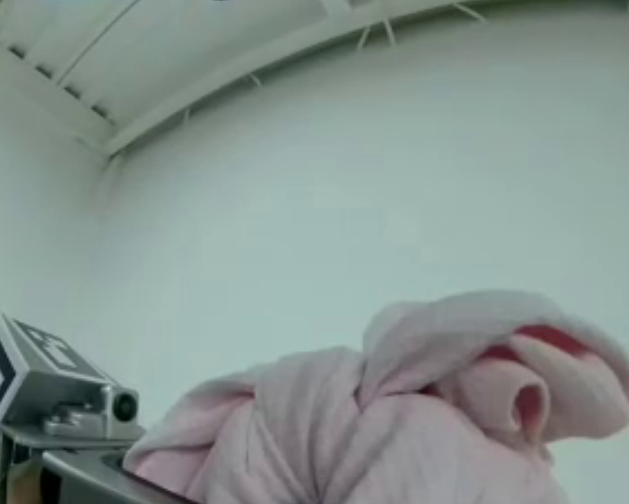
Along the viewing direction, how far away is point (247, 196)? 1.44 meters.
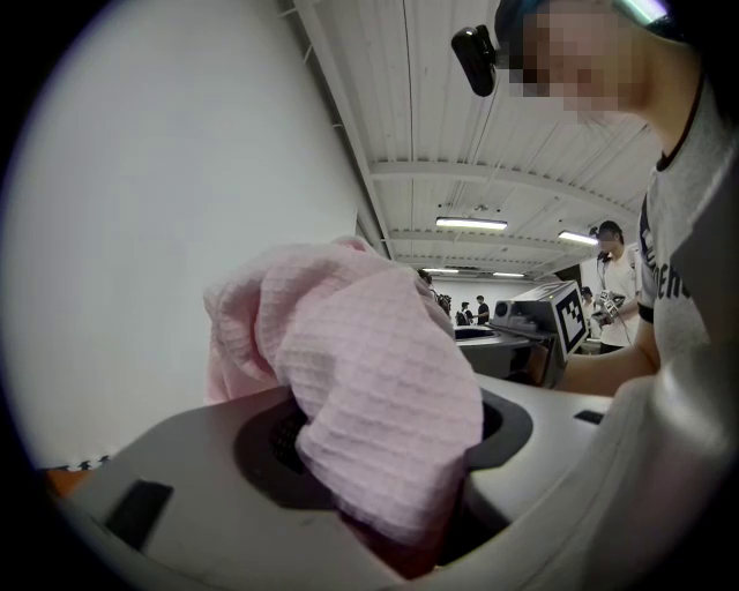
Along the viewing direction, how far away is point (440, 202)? 2.42 meters.
